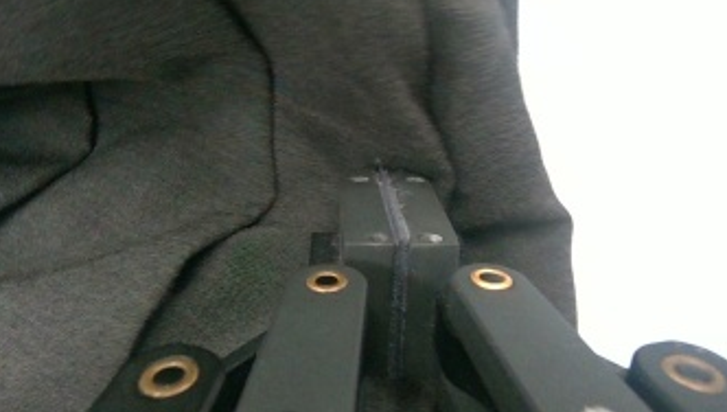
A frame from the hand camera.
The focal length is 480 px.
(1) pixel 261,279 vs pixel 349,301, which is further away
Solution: pixel 261,279
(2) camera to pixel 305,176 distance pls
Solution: around 135 millimeters
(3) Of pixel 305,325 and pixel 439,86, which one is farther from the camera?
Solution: pixel 439,86
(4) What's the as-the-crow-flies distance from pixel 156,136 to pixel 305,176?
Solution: around 46 millimeters
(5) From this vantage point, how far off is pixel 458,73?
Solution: around 120 millimeters
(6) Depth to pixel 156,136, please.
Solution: around 137 millimeters
